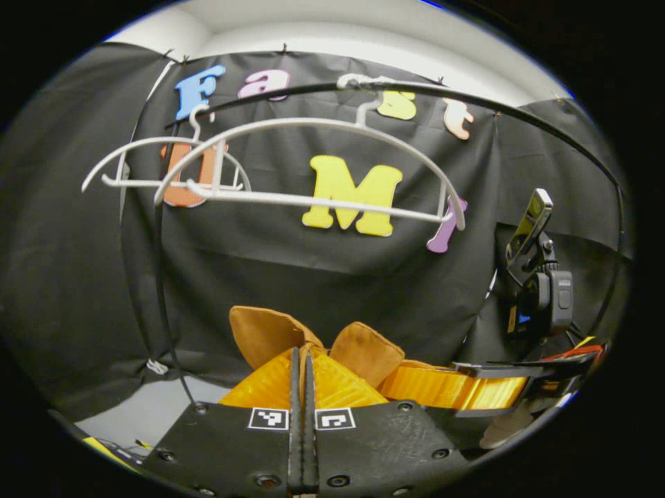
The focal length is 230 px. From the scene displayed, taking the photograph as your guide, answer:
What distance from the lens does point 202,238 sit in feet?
2.334

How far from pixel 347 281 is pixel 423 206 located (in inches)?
16.86

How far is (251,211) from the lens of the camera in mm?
723

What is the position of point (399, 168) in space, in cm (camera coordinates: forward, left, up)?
(74.3, -25.3, 33.4)

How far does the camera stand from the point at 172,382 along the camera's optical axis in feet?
2.360

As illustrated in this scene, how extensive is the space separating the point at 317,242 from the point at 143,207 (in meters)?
0.719

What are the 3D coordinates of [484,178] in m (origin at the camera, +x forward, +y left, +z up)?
(0.731, -0.655, 0.334)

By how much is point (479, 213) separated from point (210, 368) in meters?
1.472

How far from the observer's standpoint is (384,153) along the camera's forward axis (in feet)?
2.387

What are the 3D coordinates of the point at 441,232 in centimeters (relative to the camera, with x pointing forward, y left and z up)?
(78.2, -42.4, 7.5)

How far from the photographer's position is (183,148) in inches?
23.77

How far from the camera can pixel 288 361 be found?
0.377 feet

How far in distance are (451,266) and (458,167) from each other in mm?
462

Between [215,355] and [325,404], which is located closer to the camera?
[325,404]

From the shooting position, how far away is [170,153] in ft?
1.089

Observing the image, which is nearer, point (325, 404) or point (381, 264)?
point (325, 404)

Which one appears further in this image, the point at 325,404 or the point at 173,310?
the point at 173,310

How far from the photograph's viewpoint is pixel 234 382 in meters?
0.866

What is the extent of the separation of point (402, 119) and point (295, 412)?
37.36 inches

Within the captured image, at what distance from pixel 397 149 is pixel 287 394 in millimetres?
856

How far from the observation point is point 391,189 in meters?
0.758
